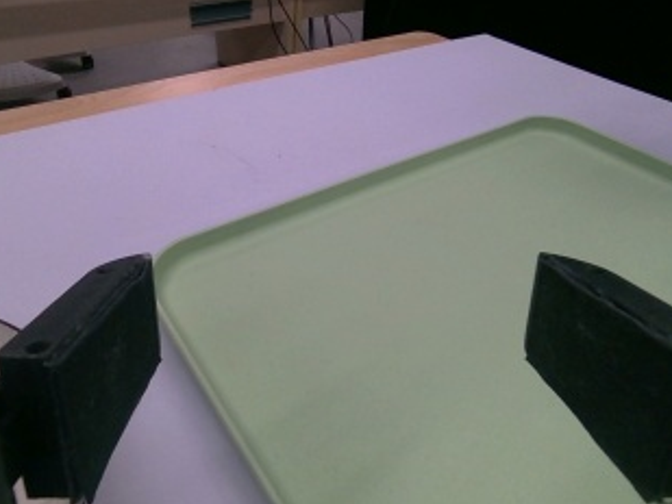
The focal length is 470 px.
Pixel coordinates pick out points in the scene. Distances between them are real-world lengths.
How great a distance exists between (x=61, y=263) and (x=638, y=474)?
0.262 metres

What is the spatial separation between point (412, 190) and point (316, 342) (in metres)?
0.151

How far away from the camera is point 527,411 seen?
8.30 inches

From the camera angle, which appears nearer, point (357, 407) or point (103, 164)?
point (357, 407)

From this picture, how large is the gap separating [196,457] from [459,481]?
0.333 ft

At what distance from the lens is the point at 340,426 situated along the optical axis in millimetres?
194

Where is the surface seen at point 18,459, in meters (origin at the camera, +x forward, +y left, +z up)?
(0.062, 0.045, -0.029)

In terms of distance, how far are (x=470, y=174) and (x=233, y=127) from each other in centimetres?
18.9

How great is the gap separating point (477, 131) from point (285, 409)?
310 millimetres

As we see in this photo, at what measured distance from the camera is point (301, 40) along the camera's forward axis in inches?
64.43

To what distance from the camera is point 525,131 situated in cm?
41.7

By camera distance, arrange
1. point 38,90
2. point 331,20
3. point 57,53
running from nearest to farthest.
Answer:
point 57,53 → point 38,90 → point 331,20

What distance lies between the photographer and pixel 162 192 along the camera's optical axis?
30.5cm

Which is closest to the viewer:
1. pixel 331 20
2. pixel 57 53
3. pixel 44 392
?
pixel 44 392

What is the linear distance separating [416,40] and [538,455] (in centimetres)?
60.4

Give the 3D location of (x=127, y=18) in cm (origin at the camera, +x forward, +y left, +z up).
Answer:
(128.6, 59.3, 66.4)

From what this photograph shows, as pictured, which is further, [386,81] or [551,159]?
[386,81]

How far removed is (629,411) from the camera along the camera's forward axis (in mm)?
78

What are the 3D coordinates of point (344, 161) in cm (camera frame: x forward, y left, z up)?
(35.6, -0.6, 6.8)

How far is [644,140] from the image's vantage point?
1.411ft

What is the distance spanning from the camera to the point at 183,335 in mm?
216

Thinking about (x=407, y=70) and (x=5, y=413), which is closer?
(x=5, y=413)

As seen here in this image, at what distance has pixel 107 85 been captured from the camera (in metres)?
1.720
